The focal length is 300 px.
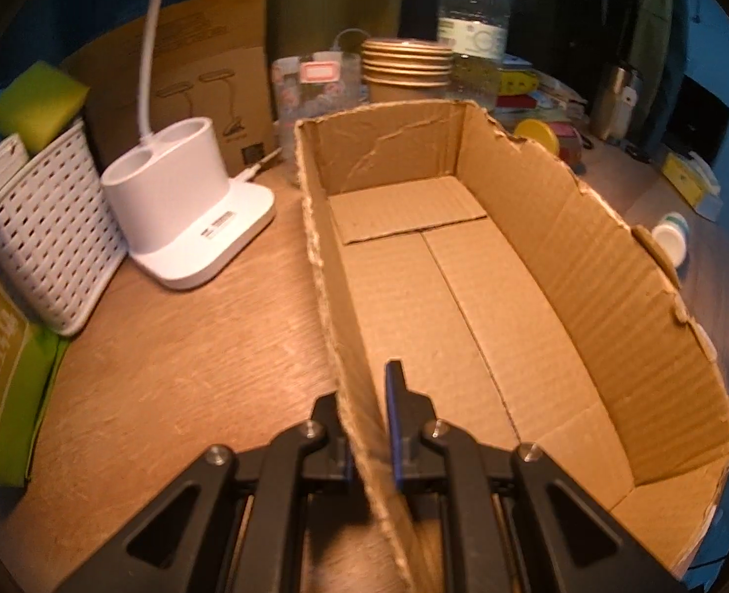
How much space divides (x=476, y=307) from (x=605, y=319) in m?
0.070

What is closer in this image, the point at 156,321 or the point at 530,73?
the point at 156,321

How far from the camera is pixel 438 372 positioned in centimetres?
13.3

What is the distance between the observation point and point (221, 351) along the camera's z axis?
0.141 metres

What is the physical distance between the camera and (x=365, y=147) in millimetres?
190

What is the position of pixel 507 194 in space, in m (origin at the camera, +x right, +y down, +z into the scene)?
(0.091, -0.065, 0.170)

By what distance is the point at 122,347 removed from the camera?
13.8cm

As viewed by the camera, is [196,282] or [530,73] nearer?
[196,282]

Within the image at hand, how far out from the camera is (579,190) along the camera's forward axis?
11.4 centimetres

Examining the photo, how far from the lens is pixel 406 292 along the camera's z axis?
0.160 meters

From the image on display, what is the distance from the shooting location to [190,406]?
0.123 metres

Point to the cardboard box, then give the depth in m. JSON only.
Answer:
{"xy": [470, 283], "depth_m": 0.162}

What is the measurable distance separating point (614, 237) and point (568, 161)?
19.7 centimetres

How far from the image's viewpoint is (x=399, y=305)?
0.511ft

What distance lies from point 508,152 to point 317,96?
0.126m

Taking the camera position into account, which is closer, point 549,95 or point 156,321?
point 156,321

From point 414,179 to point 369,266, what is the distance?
9.1 centimetres

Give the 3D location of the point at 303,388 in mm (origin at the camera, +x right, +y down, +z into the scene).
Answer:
(-28, 42, 131)
